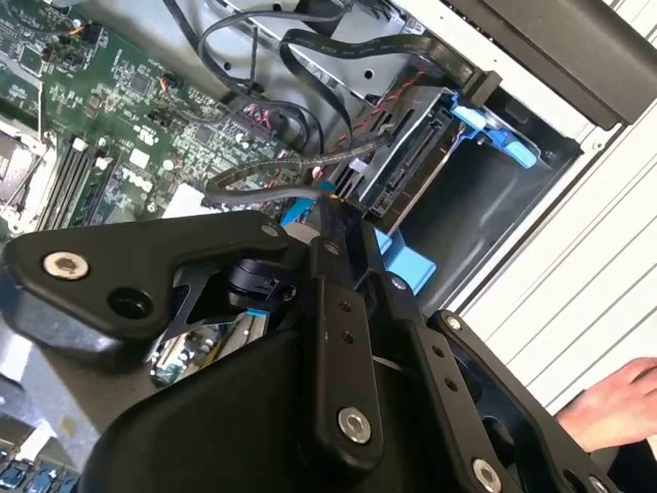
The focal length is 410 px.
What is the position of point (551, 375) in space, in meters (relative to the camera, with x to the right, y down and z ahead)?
(0.239, 0.139, 0.428)

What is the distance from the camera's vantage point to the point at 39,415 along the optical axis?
0.069 m

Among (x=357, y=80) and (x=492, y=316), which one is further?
(x=492, y=316)

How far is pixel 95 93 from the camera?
12.44 inches

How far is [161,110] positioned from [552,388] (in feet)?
1.549

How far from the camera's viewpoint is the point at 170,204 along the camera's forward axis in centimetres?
34.2

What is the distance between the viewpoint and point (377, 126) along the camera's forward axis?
24.0 centimetres

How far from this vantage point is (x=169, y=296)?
0.076 metres

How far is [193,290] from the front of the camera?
0.097 meters

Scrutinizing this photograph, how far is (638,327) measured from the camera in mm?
404

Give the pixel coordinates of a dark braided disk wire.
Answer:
(257, 195)

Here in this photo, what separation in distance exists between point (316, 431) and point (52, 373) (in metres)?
0.042

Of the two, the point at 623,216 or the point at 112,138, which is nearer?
the point at 112,138

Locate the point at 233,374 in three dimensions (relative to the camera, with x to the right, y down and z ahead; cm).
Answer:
(-1.7, 2.3, 7.2)

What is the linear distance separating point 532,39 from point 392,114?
3.35 inches

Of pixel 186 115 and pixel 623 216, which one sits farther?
pixel 623 216

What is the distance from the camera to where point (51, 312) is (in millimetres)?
63

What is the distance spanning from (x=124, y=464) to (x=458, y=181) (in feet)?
0.909
